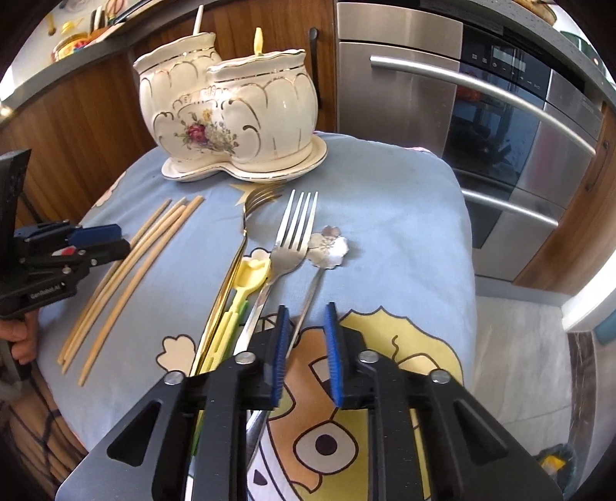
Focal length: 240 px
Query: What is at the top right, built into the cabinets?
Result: A stainless steel oven
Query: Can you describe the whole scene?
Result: A blue cloth with a cartoon print covers a surface in a kitchen, holding wooden sticks, cutlery and a white double pot with a floral design. Black gripper jaws reach in from the bottom, and another black device is held at the left. Wooden cabinets and a stainless steel oven stand behind.
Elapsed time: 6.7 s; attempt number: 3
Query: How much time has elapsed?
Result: 6.7 s
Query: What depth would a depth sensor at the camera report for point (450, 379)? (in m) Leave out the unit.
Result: 0.061
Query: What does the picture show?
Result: Forks, a decorative spoon, wooden sticks and a floral ceramic holder sit on a blue cloth in a kitchen, with black grippers in view.
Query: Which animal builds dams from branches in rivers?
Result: The beaver
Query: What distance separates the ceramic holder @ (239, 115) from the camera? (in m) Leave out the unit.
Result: 0.143
